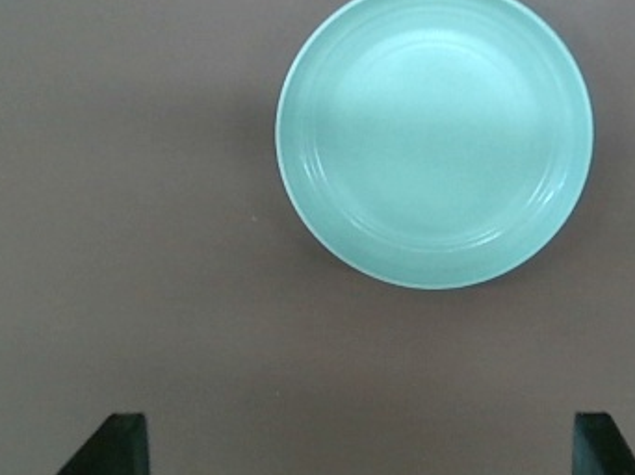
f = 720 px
If you want to line up with the green plate near (433, 125), is it a left or a right move?
right
What distance along the pointing axis separates the jaws from the green plate near (433, 125) (cm)?
30.9 cm
Is it an upward or downward move in the gripper's image to point at the green plate near (433, 125)?
up
